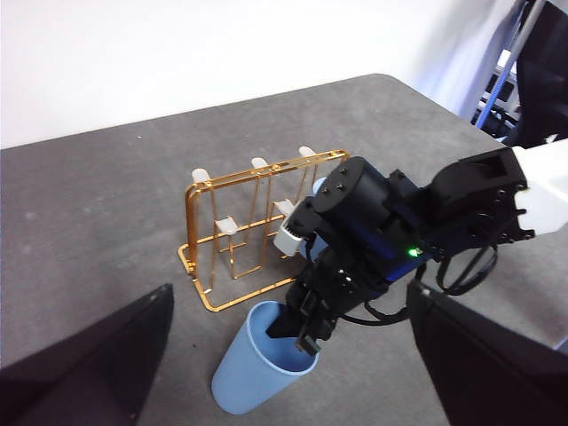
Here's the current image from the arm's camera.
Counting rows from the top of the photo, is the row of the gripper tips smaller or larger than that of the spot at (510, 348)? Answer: Smaller.
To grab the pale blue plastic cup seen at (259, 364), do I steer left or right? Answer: Left.
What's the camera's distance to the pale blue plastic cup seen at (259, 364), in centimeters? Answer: 35.9 centimeters.
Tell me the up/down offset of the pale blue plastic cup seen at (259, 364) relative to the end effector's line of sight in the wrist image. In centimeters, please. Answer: Down: 18.0 centimeters.
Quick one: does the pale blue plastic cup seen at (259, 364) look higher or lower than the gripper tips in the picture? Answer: Lower.
